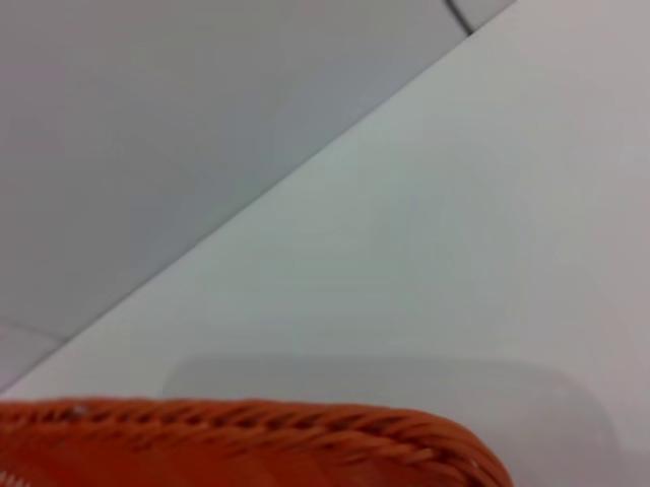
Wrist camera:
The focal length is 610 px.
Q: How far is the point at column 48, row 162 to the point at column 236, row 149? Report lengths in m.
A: 0.11 meters
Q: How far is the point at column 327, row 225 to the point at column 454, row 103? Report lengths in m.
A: 0.11 meters
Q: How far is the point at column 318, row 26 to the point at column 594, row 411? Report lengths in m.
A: 0.24 meters
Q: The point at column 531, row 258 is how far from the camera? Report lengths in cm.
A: 31 centimeters
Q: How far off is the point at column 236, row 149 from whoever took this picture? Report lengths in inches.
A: 15 inches
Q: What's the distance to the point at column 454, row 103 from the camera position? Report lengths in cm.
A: 38 centimeters
